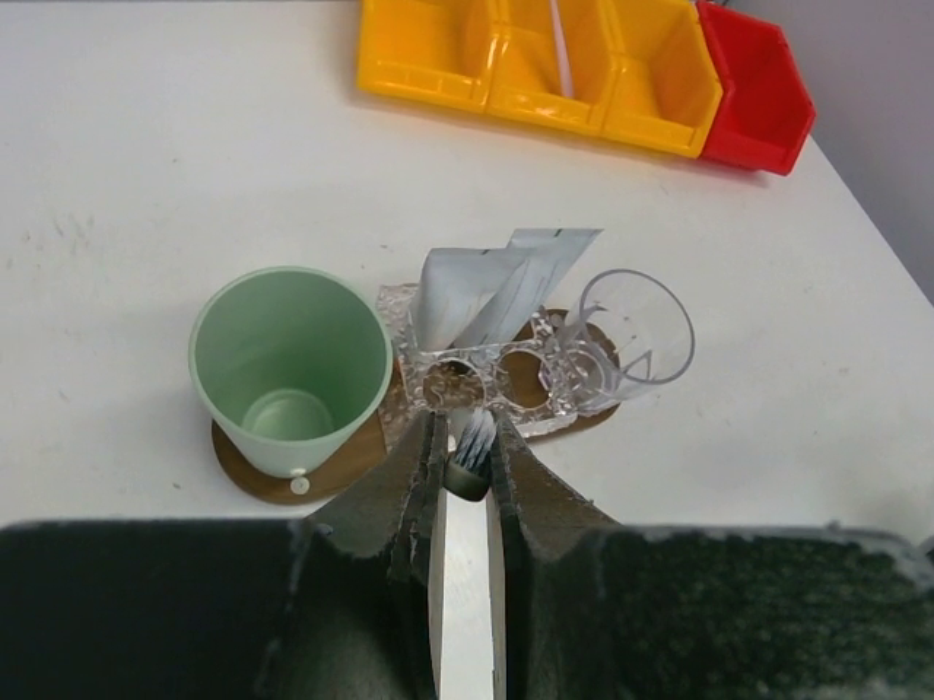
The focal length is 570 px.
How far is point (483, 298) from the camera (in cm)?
29.7
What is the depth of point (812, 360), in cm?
57.1
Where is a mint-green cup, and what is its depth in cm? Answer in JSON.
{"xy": [289, 350], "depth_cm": 32.9}
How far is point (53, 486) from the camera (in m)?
0.34
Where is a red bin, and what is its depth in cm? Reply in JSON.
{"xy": [763, 120], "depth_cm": 66.4}
